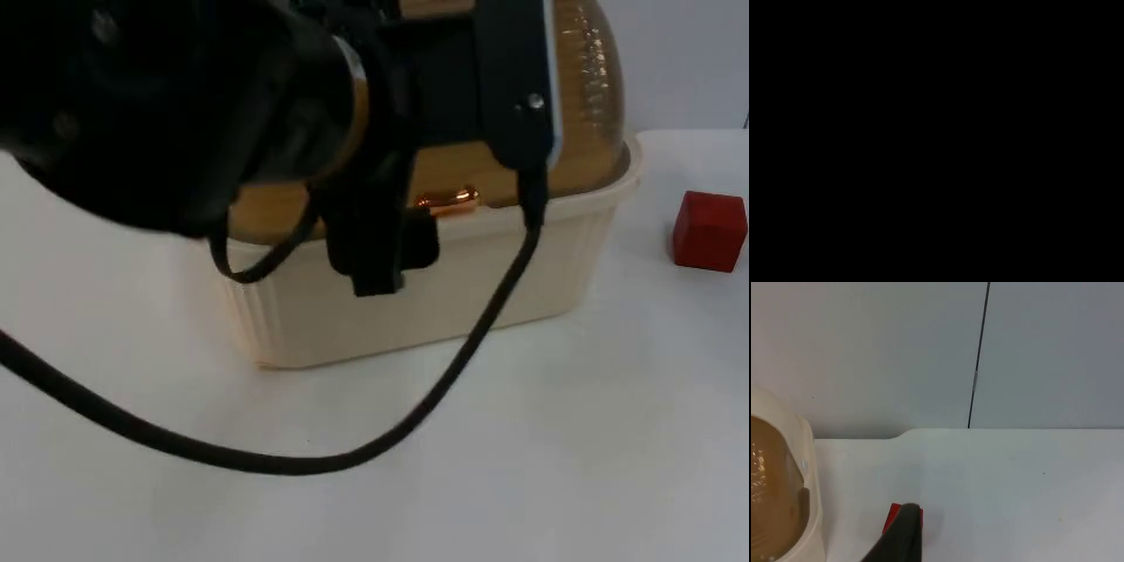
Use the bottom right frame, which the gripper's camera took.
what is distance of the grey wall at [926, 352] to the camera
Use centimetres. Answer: ~59 cm
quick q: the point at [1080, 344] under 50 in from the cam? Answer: yes
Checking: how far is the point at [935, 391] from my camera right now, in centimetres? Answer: ~65 cm
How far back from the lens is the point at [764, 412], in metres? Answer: ~0.41 m
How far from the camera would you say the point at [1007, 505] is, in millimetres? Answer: ~602 mm
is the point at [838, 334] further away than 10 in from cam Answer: yes
